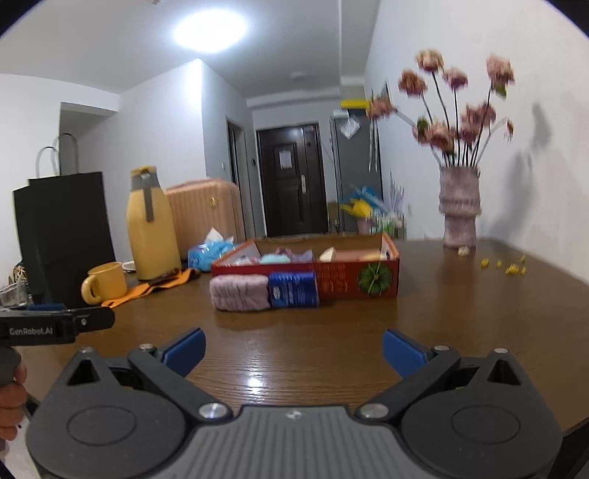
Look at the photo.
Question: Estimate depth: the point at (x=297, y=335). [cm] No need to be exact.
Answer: Somewhere near 36 cm.

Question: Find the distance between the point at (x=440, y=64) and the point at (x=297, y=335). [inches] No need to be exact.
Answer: Around 28 in.

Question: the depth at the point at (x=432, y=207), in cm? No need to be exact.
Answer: Around 148 cm.

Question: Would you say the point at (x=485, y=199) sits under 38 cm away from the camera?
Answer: Nope

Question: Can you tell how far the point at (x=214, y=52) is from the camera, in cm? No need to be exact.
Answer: Depth: 239 cm.

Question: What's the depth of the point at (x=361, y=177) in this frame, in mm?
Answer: It's about 3109 mm away.

